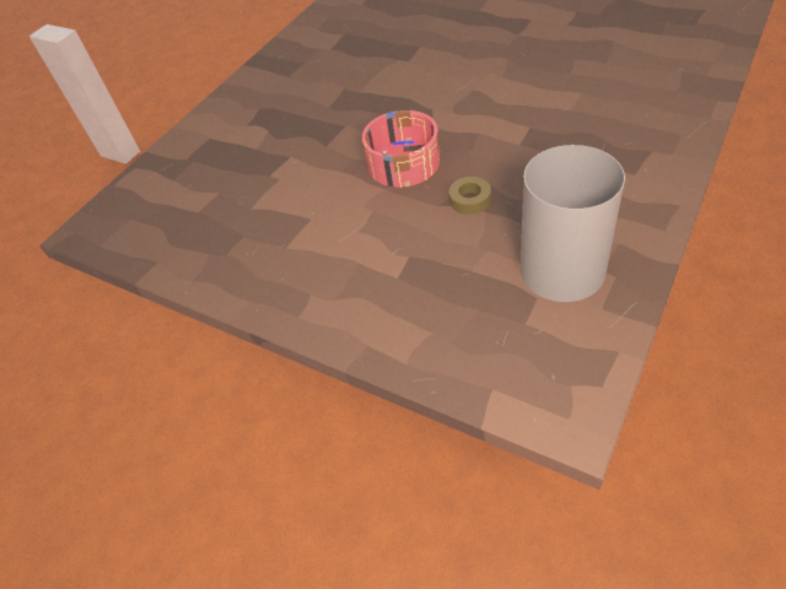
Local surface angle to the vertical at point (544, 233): 0 deg
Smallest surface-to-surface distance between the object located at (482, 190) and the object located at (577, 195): 9.7 cm
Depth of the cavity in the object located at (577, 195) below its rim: 15.1 cm
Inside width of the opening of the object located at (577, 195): 10.3 cm
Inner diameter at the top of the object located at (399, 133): 10.3 cm
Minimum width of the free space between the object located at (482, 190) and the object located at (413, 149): 5.1 cm
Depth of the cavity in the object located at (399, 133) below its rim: 5.2 cm
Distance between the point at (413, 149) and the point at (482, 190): 16.1 cm
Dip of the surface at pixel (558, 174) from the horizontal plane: 90 deg
